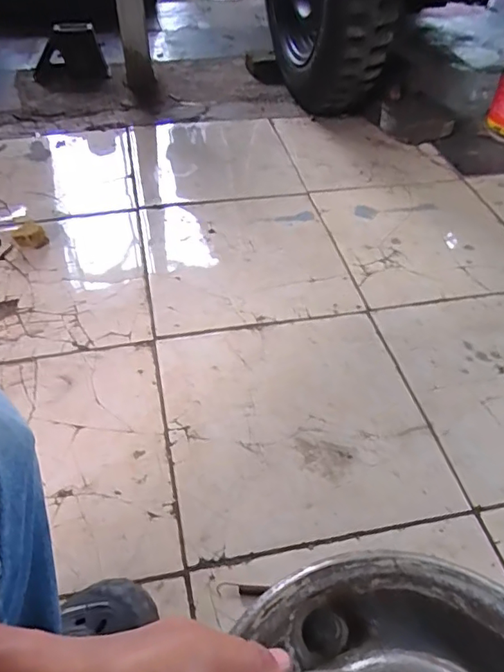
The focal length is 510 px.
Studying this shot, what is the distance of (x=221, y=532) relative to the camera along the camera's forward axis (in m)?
0.680

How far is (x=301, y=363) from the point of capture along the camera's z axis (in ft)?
2.921

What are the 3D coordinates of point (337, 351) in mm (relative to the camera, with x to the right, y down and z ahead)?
(150, 27, 907)

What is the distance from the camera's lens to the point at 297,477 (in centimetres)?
74.1

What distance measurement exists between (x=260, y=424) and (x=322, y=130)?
982mm

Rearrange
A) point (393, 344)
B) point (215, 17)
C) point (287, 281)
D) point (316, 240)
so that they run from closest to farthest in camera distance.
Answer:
point (393, 344) < point (287, 281) < point (316, 240) < point (215, 17)

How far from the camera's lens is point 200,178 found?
1.266 m

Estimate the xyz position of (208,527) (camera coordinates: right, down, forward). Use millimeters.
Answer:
(-59, 258, 683)

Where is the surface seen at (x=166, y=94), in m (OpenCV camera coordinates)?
(-0.267, -0.754, 1.614)

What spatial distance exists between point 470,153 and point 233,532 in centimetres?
119.8

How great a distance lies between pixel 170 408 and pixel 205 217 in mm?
516

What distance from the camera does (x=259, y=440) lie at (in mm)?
776

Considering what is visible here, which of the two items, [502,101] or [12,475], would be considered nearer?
[12,475]

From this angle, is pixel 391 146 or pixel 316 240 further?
pixel 391 146

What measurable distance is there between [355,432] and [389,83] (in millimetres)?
1070

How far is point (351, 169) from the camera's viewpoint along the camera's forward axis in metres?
1.315

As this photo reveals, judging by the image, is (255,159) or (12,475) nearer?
(12,475)

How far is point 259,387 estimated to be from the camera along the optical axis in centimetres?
84.9

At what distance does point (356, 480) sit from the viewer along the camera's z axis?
0.741m

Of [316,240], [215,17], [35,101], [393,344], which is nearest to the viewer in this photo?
[393,344]

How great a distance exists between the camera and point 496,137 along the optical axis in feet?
4.736

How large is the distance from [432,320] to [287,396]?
1.064 feet

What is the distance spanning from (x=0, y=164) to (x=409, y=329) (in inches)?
39.21
